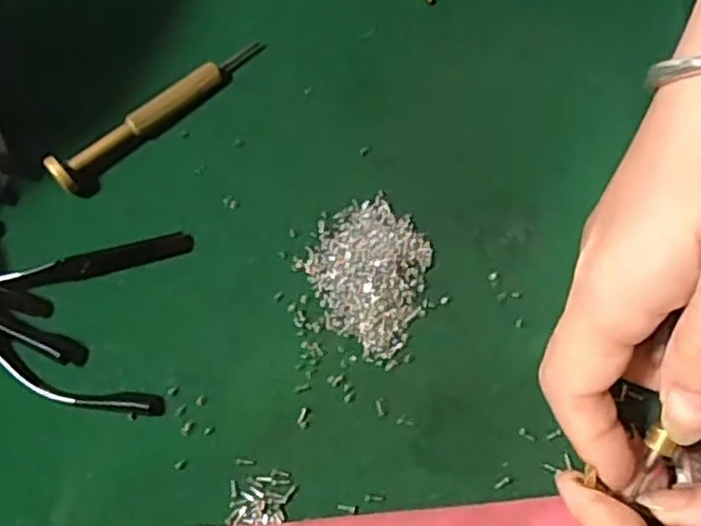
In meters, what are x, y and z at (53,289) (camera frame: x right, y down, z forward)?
(-0.108, 0.010, 0.261)

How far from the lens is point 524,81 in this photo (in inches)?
11.18

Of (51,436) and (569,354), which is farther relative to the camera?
(51,436)

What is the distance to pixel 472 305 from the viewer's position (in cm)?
25.3

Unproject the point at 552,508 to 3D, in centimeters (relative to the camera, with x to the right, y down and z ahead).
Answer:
(6.3, 7.7, 22.5)

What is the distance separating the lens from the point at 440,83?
0.28 metres

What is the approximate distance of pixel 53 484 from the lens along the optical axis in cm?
23.7

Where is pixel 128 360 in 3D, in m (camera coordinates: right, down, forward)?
(-0.078, 0.034, 0.252)

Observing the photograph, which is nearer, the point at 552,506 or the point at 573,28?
the point at 552,506

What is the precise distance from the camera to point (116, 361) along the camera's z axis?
252 mm

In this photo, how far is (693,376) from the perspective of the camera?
0.18 meters

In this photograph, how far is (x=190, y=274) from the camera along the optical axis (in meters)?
0.26

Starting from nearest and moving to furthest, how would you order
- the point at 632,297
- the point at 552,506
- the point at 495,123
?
the point at 632,297, the point at 552,506, the point at 495,123

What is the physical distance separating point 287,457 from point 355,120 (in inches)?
5.10

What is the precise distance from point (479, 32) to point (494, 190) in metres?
0.07

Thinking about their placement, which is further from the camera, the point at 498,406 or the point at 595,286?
the point at 498,406

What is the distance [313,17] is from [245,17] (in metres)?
0.03

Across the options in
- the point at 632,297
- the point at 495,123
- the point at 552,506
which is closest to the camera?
the point at 632,297

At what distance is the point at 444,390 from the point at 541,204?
0.08m

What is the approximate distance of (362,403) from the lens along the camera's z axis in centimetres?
24.3

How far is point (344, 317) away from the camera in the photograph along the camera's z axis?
0.828ft

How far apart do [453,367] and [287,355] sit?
2.26 inches

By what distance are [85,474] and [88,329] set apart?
0.05m
